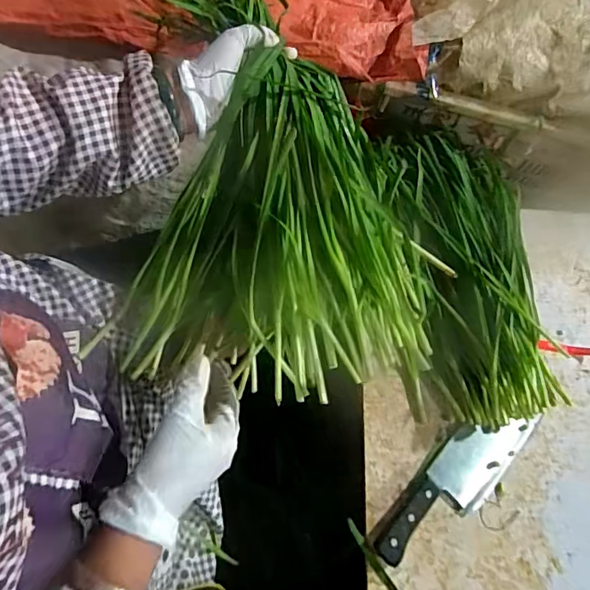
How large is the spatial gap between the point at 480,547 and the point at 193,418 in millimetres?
399

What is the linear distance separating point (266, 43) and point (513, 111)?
0.448 metres

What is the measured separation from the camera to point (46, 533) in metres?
0.365

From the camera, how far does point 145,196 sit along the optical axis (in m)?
0.639

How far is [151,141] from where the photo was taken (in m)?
0.413

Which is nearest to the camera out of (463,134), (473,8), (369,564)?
(369,564)

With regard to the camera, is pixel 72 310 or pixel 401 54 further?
pixel 401 54

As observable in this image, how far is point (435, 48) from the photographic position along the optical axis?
26.78 inches

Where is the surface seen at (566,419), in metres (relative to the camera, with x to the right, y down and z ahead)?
(0.340, 0.146, 0.648)

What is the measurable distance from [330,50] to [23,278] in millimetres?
468

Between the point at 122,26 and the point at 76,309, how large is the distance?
0.403 metres

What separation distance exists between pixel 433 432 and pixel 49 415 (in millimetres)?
446

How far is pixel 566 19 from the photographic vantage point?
0.667m

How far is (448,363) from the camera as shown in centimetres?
62.9

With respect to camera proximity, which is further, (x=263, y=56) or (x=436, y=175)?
(x=436, y=175)

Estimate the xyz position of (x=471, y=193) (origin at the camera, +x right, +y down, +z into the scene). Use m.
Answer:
(0.256, -0.151, 0.690)

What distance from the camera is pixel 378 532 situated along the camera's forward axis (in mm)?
596

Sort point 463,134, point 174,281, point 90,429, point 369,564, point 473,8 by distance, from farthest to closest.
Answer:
point 463,134 → point 473,8 → point 369,564 → point 174,281 → point 90,429

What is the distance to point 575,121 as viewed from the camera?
2.311ft

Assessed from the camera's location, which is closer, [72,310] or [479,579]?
[72,310]

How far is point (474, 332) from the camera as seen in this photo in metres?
0.616

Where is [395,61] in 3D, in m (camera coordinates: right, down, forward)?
(0.139, -0.325, 0.627)

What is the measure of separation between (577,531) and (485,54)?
617 millimetres
